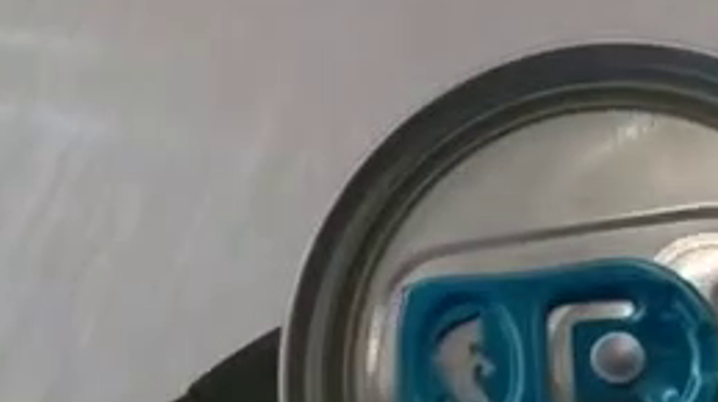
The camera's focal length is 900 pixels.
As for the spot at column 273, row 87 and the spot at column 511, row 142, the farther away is the spot at column 273, row 87.
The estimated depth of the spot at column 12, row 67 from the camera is 29.0 centimeters.
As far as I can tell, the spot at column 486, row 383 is 6.9 centimeters from the camera.
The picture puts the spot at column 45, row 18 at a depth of 29.3 centimeters.
